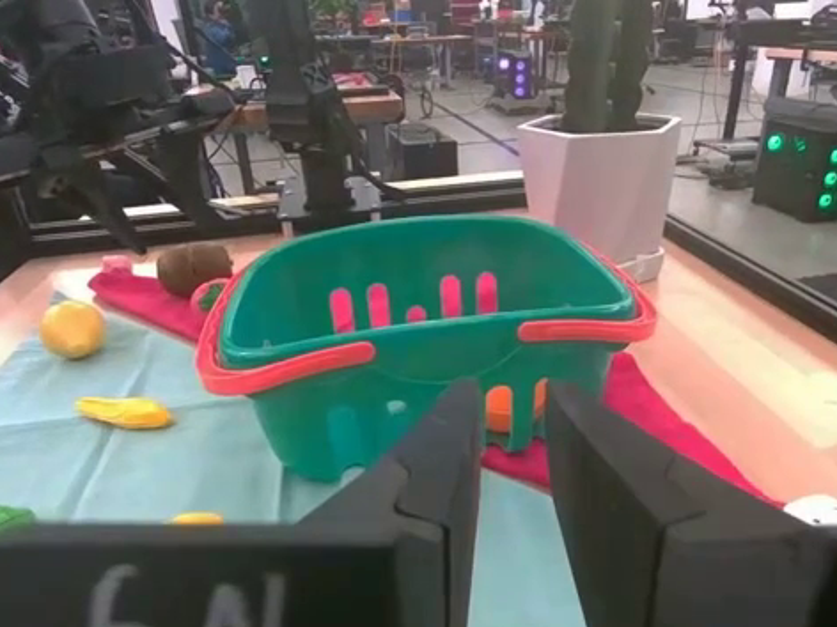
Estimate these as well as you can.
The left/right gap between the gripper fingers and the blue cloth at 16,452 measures 0.289 metres left.
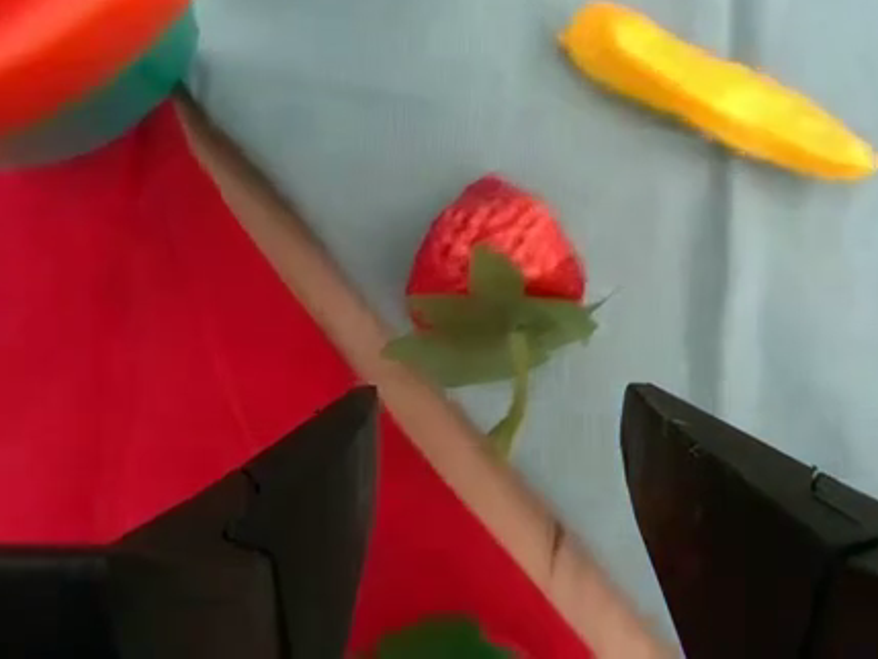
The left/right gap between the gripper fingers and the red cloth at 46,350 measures 0.083 metres left.
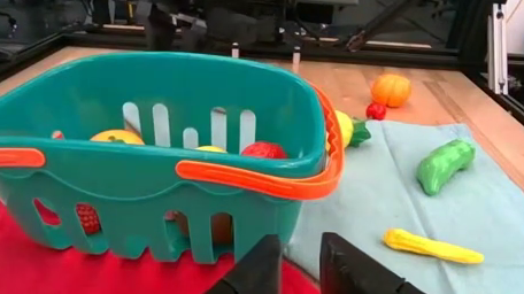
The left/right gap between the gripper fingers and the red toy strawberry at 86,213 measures 0.121 metres left.
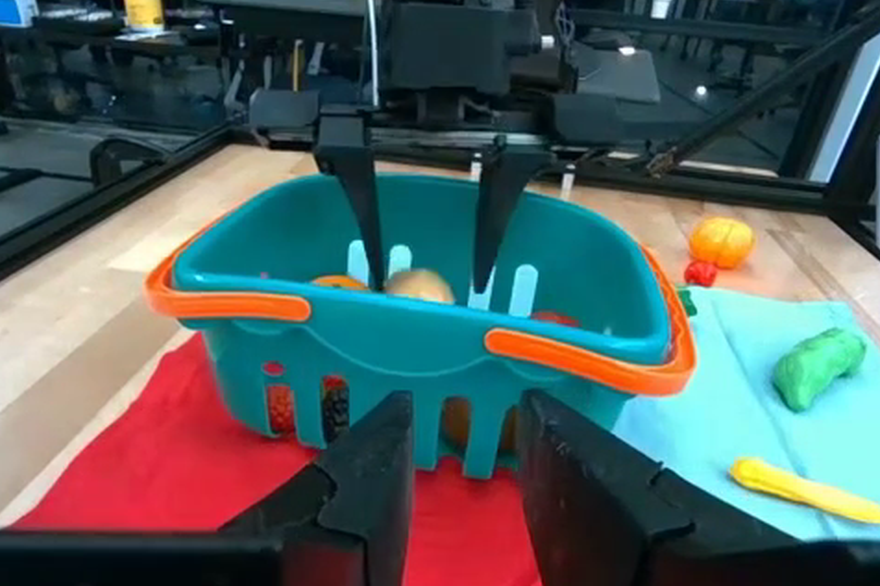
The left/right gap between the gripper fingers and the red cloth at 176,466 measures 0.123 metres left.
